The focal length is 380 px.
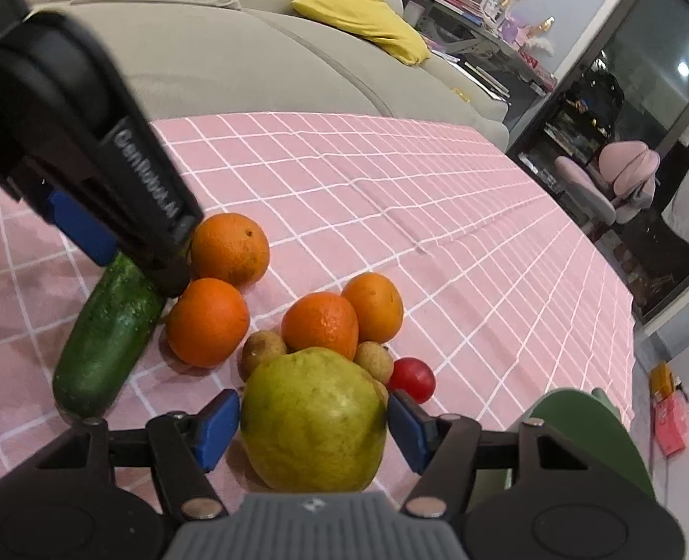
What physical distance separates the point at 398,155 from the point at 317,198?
213 mm

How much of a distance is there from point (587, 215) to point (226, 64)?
7.175ft

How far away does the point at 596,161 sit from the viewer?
6.574 ft

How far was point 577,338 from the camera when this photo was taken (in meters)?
0.422

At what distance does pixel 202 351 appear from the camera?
0.532 ft

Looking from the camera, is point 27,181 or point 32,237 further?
point 32,237

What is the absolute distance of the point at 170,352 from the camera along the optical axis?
0.580 feet

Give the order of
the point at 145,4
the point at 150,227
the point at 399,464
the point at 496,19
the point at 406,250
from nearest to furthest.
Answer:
the point at 150,227
the point at 399,464
the point at 406,250
the point at 145,4
the point at 496,19

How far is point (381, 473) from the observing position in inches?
7.43

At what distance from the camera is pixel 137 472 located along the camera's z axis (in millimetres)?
130

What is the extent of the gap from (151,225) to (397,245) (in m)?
0.269

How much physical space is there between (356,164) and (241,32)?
45.4 cm

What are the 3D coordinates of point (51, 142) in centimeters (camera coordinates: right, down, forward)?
(-6.4, -3.3, 6.3)

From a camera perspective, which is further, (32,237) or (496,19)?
(496,19)

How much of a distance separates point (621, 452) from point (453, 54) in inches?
75.13

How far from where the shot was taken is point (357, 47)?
92.1 centimetres

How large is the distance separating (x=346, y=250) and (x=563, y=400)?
0.628 feet

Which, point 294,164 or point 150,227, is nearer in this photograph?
point 150,227

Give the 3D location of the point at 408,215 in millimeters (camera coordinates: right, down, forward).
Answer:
(66, -66, 385)

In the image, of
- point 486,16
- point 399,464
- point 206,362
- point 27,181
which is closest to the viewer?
point 27,181

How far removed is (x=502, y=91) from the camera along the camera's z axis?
137.6 centimetres

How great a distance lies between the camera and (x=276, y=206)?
297mm

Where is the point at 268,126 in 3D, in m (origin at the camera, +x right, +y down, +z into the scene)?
(-0.080, -0.168, 0.388)
